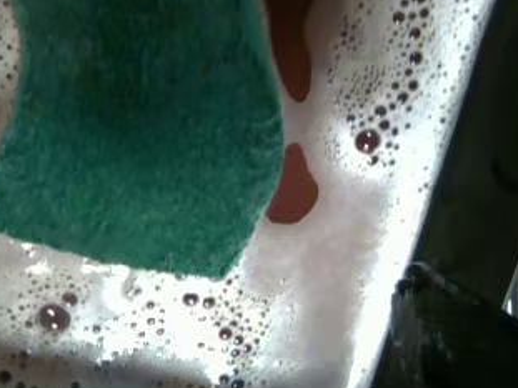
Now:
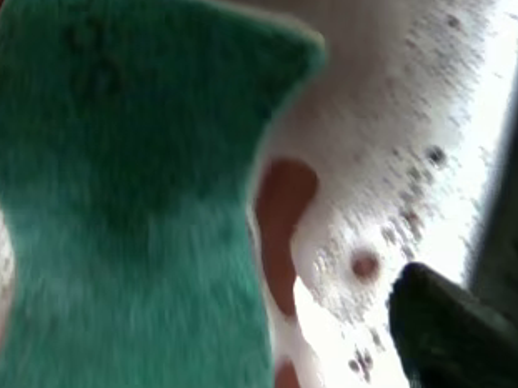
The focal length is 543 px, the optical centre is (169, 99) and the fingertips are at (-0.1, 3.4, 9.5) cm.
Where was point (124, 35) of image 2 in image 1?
out of view
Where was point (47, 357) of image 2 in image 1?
[57, 122]
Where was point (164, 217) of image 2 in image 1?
out of view
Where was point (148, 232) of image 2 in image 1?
out of view
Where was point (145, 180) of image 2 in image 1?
out of view
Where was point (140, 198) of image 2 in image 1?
out of view
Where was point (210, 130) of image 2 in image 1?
out of view
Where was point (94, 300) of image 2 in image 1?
[104, 55]
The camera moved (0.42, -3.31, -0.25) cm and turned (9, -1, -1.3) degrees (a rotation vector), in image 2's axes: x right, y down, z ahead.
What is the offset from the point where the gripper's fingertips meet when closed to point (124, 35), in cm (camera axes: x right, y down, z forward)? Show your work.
In image 1: out of view, so can't triangulate
Depth by eye ≈ 11.3 cm
Right of the camera = (x − centre x) × depth / focal length = (124 − 169) × 11.3 / 543 = -0.9 cm
Down from the camera = (y − centre y) × depth / focal length = (35 − 99) × 11.3 / 543 = -1.3 cm
From the fingertips = (right, down, depth) − fingertips = (-0.9, -1.3, 11.3) − (-0.1, 3.4, 9.5) = (-0.8, -4.7, 1.8) cm
Between the fingers? no
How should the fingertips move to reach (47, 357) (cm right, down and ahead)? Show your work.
In image 1: (57, 122)
Lens distortion: small
Corrected for the turn = (57, 122) rotated by (-9, 1, 1.3) degrees = (63, 206)
Disparity in y = 206 − 357 = -151 px
Pixels from centre = 206 − 99 = 107 px
Depth = (focal length × move down − pixels from centre × move ahead) / disparity = (543 × (-3.31) − 107 × (-0.25)) / (-151) = (-1797.33 − (-26.75)) / (-151) = -1770.58 / (-151) = 11.7 cm
Right of the camera = (x − centre x) × depth / focal length = (47 − 169) × 11.7 / 543 = -2.6 cm
Down from the camera = (y − centre y) × depth / focal length = (357 − 99) × 11.7 / 543 = 5.6 cm
From the fingertips = (right, down, depth) − fingertips = (-2.6, 5.6, 11.7) − (-0.1, 3.4, 9.5) = (-2.5, 2.2, 2.2) cm
Between the fingers? no
